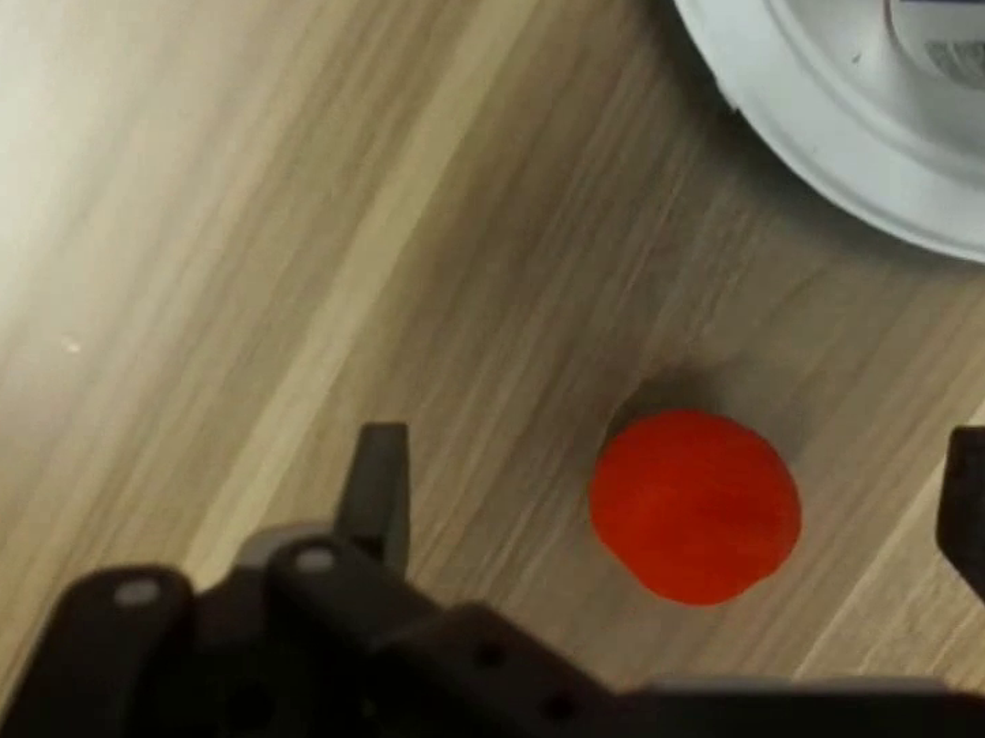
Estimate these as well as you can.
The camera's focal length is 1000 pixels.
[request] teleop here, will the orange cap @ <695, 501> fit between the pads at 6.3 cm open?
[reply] Yes.
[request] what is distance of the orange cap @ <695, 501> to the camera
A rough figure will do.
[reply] 0.21 m.
